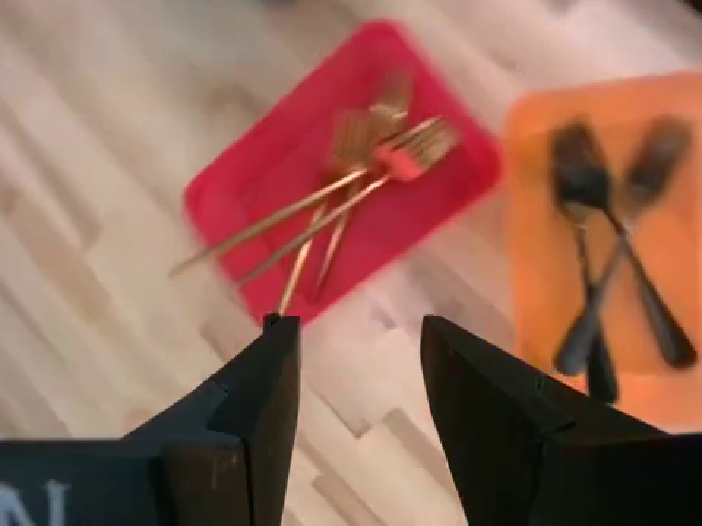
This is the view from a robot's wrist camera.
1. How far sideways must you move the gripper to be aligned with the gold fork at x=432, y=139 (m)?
right: 0.063
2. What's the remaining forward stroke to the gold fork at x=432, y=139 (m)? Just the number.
0.247
